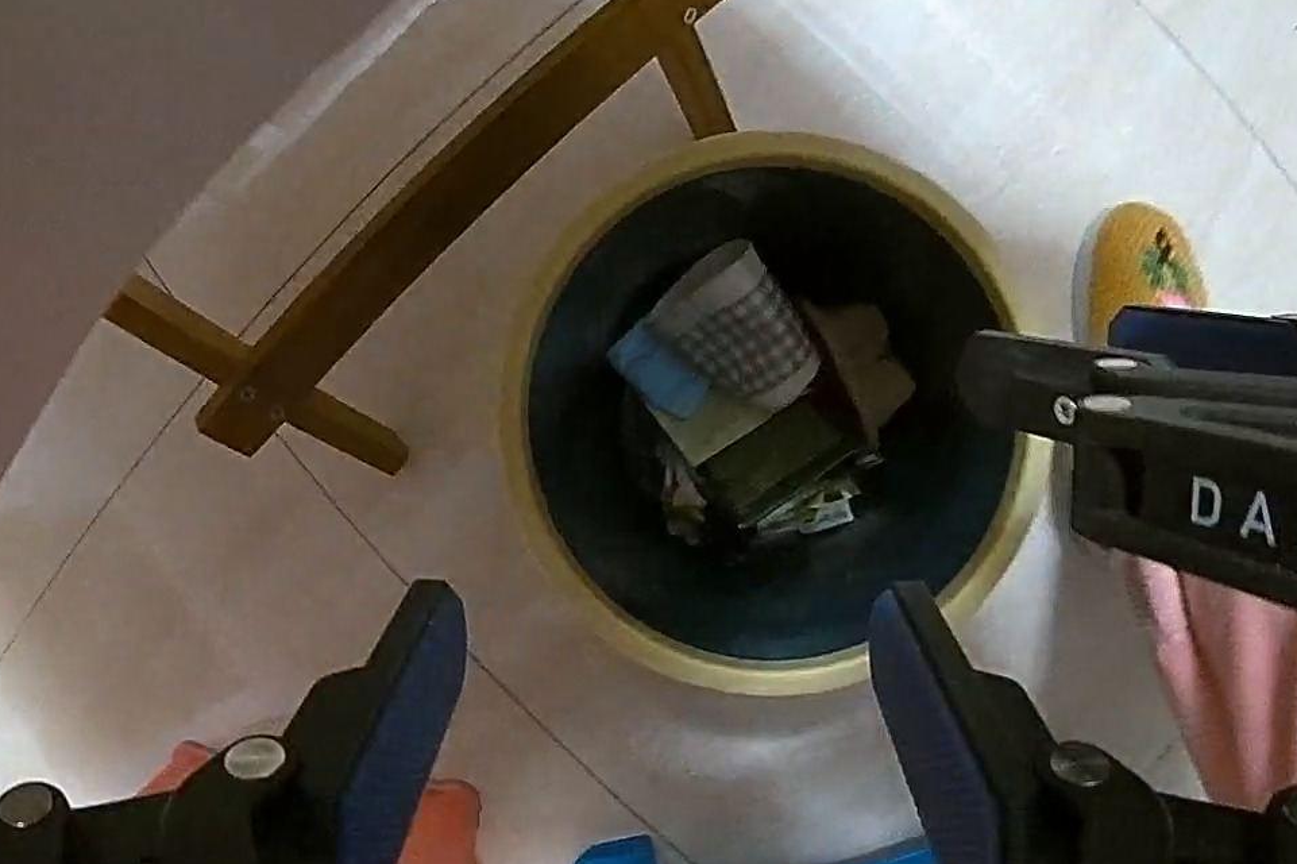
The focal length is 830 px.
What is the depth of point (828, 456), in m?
0.468
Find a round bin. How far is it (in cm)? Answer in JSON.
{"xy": [844, 222], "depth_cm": 39.2}
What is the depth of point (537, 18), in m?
0.608
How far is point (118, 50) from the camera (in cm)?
6.2
